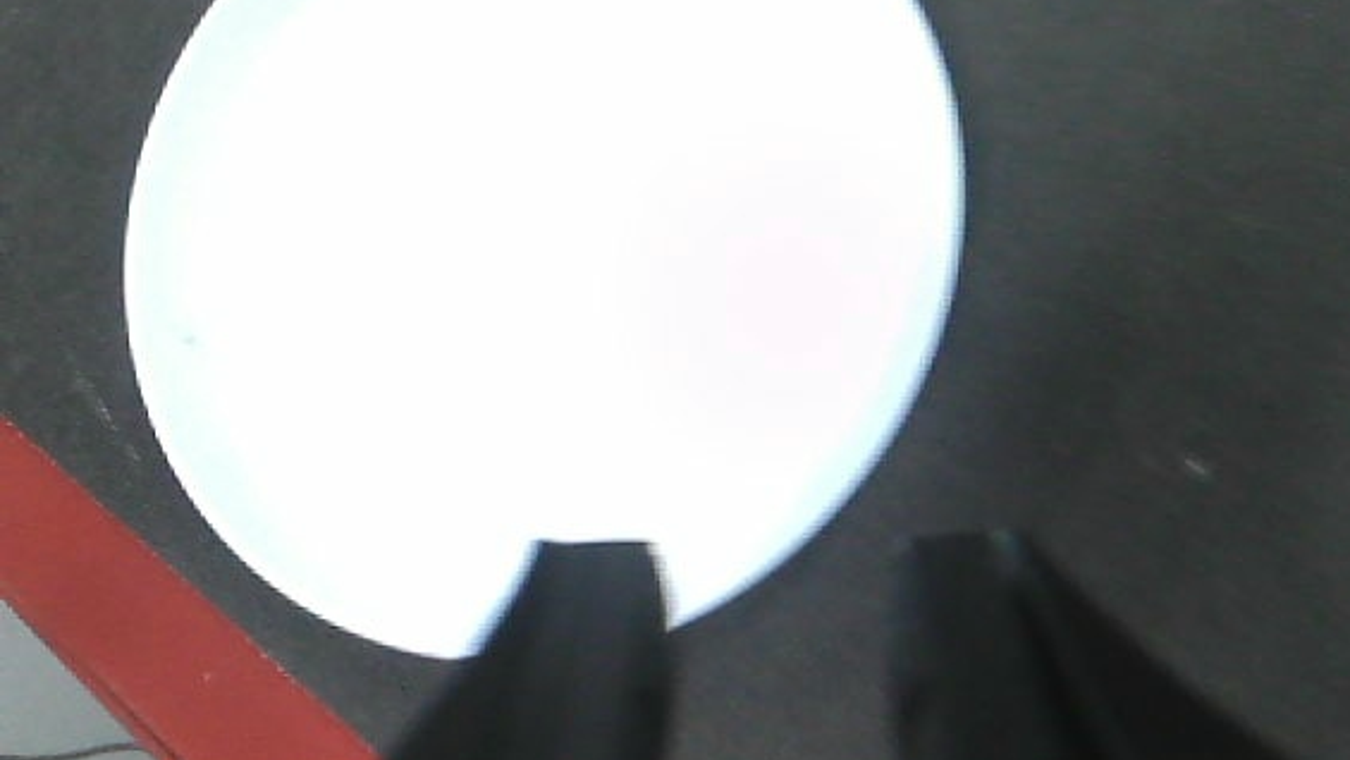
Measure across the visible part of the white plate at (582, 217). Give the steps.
Real size ≈ 18.9 cm
Edge pixels: (125, 287), (959, 161)
Size in pixels = √((959 − 125)² + (287 − 161)²) = 843 px
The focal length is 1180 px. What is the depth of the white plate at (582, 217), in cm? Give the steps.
Distance from the camera = focal length × real size / size in pixels = 1180 × 18.9 / 843 = 26.5 cm
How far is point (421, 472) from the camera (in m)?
0.251
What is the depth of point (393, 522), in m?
0.249
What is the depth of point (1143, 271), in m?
0.240
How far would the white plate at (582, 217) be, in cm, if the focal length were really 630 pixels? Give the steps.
Distance from the camera = focal length × real size / size in pixels = 630 × 18.9 / 843 = 14.1 cm
